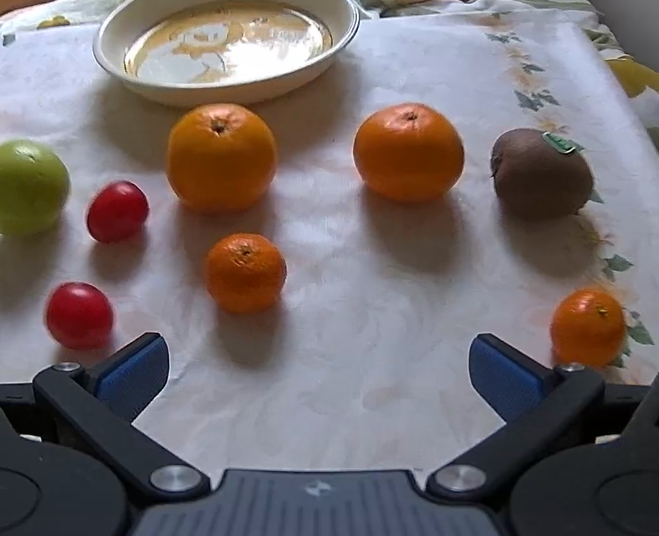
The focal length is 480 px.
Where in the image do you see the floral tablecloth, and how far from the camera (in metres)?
(374, 278), 0.227 metres

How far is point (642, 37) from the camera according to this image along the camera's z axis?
832mm

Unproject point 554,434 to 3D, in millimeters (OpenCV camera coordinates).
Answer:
(36, 27, 68)

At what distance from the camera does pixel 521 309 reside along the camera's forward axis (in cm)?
22.0

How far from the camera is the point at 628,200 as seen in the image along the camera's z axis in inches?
10.18

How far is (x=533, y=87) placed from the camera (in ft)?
1.072

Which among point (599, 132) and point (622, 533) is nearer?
point (622, 533)

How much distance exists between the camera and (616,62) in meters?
0.529

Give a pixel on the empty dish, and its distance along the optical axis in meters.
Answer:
(228, 35), 0.340 meters

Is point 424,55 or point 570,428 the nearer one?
point 570,428

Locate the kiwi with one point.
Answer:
(541, 174)

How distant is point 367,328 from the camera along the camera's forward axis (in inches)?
8.35

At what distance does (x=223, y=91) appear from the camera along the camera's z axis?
0.261 m

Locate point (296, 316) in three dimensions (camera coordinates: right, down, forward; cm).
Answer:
(-1.4, 2.1, 21.4)

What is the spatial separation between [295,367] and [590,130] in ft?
0.855

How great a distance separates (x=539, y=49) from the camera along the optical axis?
14.25 inches

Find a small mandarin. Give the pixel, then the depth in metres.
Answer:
(245,271), 0.197 metres

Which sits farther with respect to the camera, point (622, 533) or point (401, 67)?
point (401, 67)

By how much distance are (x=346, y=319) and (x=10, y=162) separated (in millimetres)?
182

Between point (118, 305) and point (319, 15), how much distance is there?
275 millimetres

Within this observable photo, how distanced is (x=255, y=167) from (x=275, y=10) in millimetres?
218
